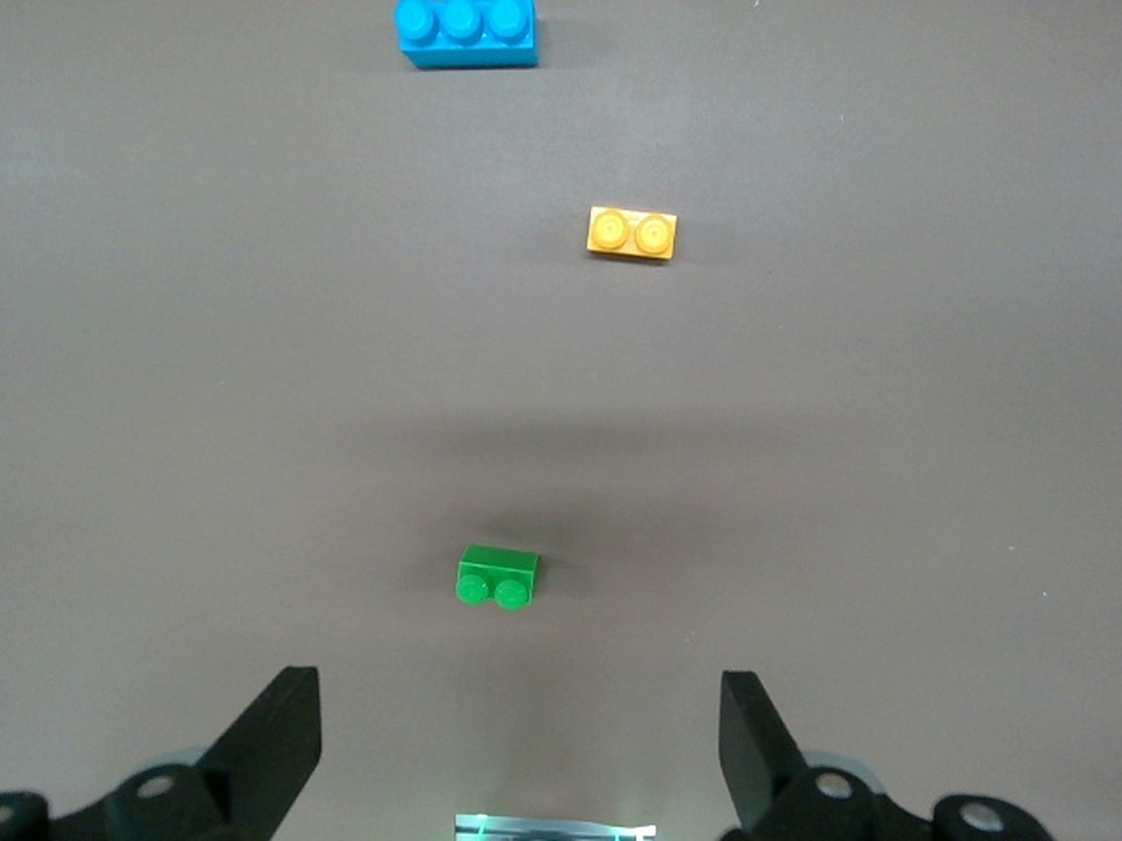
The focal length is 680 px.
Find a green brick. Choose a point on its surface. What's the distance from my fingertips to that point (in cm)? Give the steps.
Where the fingertips would meet: pixel (523, 684), depth: about 16.4 cm
Green brick: pixel (497, 579), depth: about 55.9 cm
Ahead = object depth - fingertip depth = 55.9 - 16.4 = 39.5 cm
Right of the fingertips: about -4.7 cm
Down from the fingertips: about 6.2 cm
Total distance = sqrt(ahead^2 + right^2 + down^2) = sqrt(39.5^2 + (-4.7)^2 + 6.2^2) = 40.3 cm
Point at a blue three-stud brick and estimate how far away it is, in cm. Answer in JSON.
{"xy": [465, 30], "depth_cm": 45.6}
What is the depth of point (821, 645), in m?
0.605
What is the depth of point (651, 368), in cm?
55.5
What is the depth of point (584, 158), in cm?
51.9
